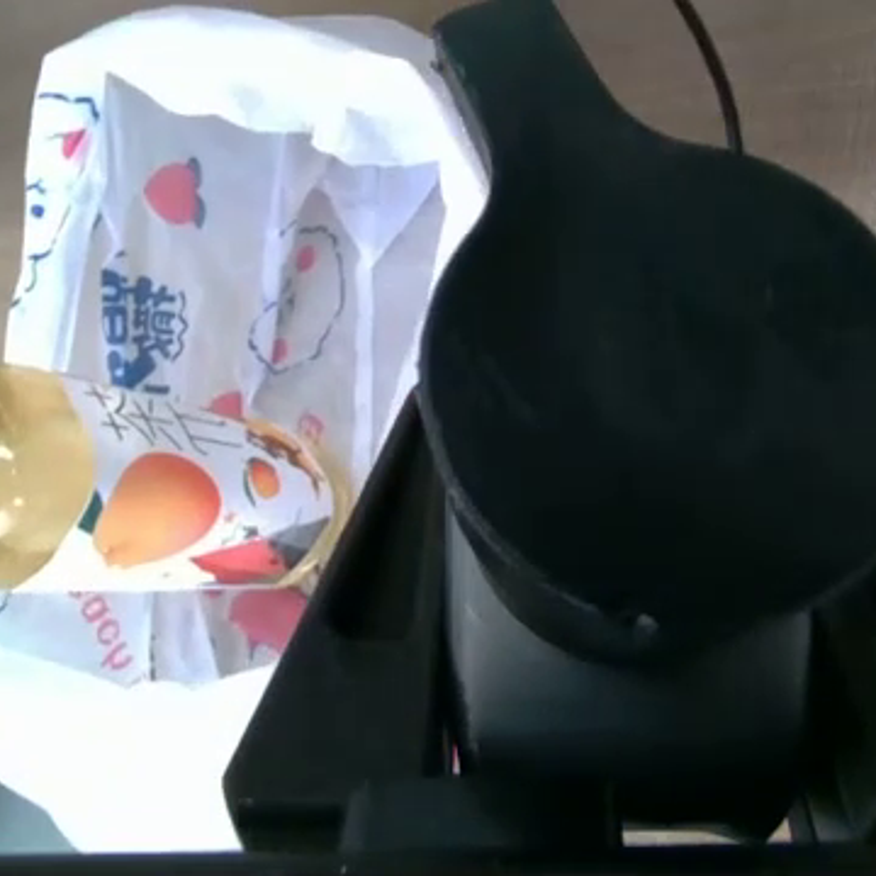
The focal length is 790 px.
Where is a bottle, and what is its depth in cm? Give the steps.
Position in the image: (64, 485)
Endpoints: (52, 587), (59, 376)
Span in the image = sqrt((59 - 52)^2 + (587 - 376)^2) = 211 px
True span: about 6.6 cm
Distance = focal length * true span / span in the image = 790 * 6.6 / 211 = 24.7 cm
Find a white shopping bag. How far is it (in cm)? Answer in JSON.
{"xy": [259, 191], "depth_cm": 37.1}
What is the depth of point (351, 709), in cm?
7.5
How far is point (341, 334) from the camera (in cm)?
36.2
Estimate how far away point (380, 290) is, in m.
0.355
